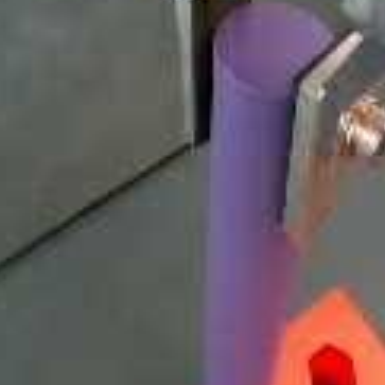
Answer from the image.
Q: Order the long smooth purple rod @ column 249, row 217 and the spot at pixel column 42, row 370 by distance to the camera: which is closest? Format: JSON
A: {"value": "long smooth purple rod @ column 249, row 217"}
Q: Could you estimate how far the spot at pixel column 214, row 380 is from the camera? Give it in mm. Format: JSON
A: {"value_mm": 211}
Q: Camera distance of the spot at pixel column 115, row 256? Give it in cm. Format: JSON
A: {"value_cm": 45.9}
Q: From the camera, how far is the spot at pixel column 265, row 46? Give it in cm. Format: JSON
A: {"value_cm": 13.6}
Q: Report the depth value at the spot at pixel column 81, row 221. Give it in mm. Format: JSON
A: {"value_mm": 480}
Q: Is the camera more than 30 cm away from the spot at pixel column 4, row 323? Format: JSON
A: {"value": true}
